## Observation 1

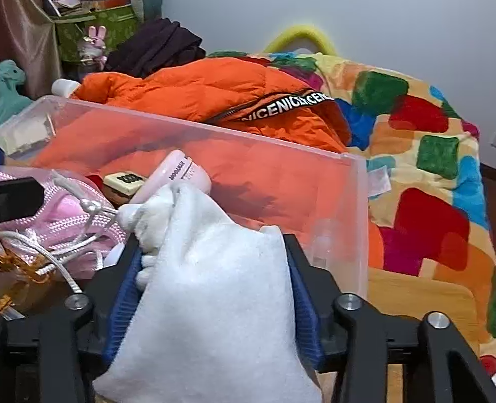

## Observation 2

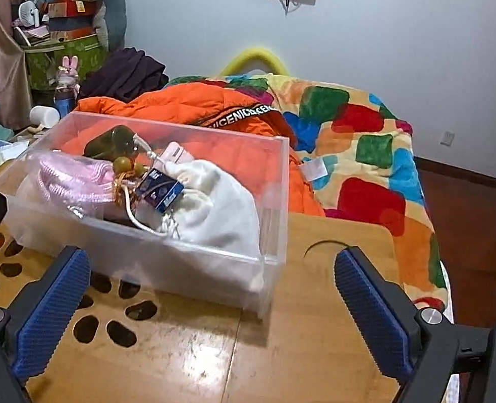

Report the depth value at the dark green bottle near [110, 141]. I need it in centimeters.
30.0 centimetres
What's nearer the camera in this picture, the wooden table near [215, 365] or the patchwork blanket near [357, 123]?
the wooden table
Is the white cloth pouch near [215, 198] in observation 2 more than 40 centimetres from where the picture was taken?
no
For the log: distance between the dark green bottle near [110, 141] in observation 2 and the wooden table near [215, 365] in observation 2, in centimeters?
24.0 centimetres
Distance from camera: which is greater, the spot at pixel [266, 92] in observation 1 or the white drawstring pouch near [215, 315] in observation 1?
the spot at pixel [266, 92] in observation 1
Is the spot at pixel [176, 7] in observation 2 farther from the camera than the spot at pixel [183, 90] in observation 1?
yes
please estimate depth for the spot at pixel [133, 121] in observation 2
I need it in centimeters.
31.6 centimetres
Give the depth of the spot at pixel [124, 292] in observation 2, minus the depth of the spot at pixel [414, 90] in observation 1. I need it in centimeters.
-48.1 centimetres
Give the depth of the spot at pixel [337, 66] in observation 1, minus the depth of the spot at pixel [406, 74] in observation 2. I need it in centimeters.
-68.5 centimetres
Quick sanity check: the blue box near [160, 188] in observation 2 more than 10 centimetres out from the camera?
yes
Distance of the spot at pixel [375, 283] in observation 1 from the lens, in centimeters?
21.6 centimetres
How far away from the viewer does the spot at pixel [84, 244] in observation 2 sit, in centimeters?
22.1 centimetres
